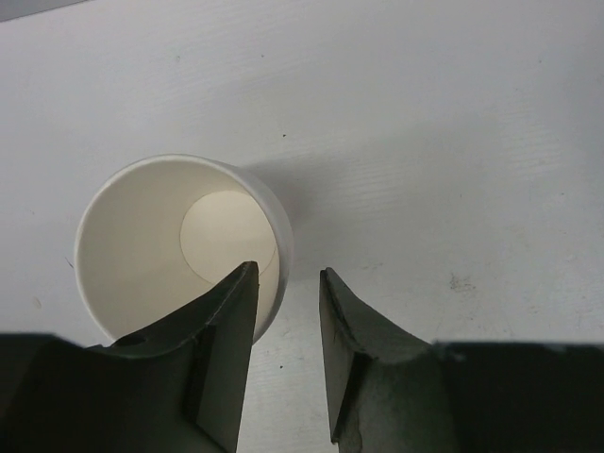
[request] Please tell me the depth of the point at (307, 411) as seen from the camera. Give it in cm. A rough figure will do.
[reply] 29
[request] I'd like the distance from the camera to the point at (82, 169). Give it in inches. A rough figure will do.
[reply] 11
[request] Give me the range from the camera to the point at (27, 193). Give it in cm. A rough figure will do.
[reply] 29
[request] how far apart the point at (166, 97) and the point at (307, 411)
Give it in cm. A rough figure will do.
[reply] 26
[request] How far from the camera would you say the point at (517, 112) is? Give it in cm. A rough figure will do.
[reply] 26
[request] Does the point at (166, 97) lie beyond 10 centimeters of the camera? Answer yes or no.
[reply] yes
